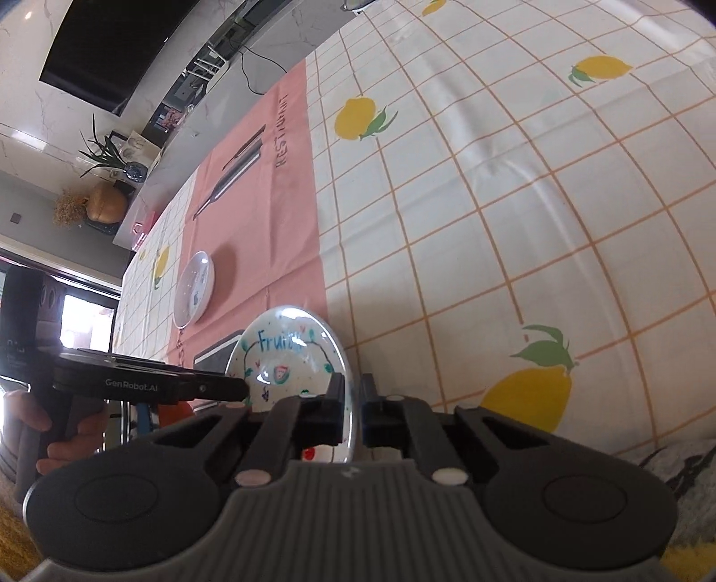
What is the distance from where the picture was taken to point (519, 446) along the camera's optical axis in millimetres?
67

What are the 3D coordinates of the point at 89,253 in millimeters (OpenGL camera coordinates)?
(-2183, 396, -2130)

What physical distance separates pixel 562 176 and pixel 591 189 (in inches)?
0.75

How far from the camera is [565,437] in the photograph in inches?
4.64

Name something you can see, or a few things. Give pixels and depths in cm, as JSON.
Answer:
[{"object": "Fruity plate", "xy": [286, 358], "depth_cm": 20.5}]

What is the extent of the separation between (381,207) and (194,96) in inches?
77.83

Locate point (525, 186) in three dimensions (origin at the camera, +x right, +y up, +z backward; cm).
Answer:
(9.6, 6.4, -16.2)

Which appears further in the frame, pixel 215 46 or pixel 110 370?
pixel 215 46

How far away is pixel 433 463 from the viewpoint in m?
0.06

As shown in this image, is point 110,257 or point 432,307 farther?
point 110,257

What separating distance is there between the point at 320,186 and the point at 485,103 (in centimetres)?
15.4

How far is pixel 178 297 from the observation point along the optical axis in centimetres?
39.8

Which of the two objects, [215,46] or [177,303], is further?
[215,46]

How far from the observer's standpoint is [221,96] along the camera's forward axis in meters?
1.43

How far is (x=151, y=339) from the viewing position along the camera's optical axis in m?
0.48

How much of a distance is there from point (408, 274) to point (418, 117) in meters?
0.13

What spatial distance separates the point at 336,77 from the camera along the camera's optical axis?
1.081 feet

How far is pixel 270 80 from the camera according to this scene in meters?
1.40
